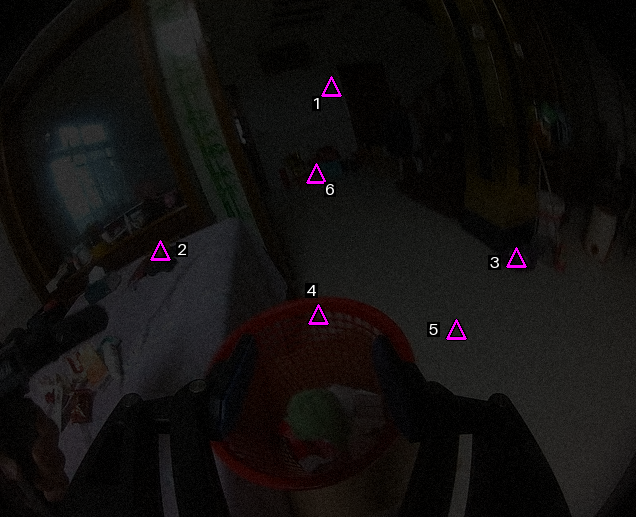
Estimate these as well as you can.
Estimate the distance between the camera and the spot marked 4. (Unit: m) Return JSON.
{"estimate_m": 0.29}
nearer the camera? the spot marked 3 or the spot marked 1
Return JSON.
{"estimate": "spot marked 3"}
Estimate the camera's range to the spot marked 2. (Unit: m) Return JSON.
{"estimate_m": 0.66}
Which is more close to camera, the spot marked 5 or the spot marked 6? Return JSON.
{"estimate": "spot marked 5"}
